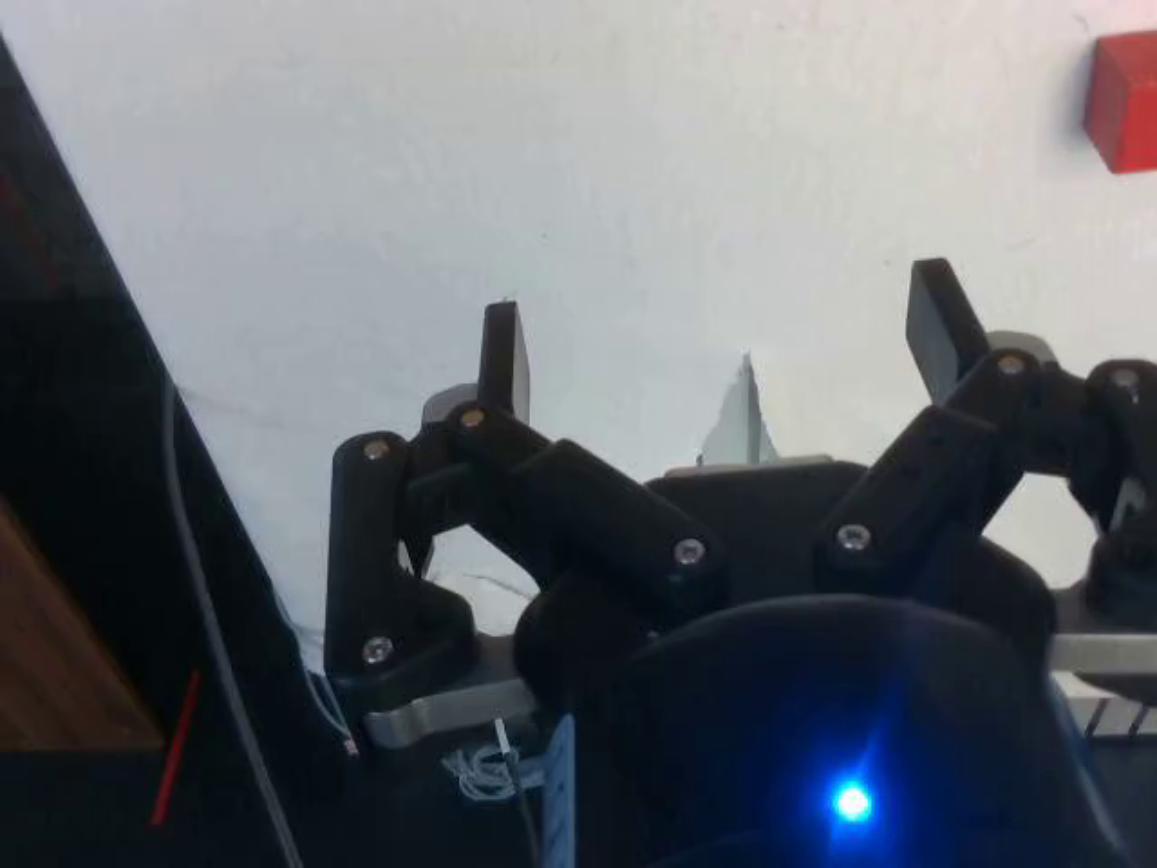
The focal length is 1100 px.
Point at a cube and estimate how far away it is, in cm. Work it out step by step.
Position in the image: (1121, 100)
Edge pixels: (1119, 35), (1119, 172)
Apparent size = 172 − 35 = 137 px
Actual size ≈ 6.6 cm
Distance from the camera = focal length × actual size ÷ apparent size = 1100 × 6.6 ÷ 137 = 53.0 cm
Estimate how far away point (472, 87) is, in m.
0.570
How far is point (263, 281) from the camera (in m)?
0.669
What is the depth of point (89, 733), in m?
1.186
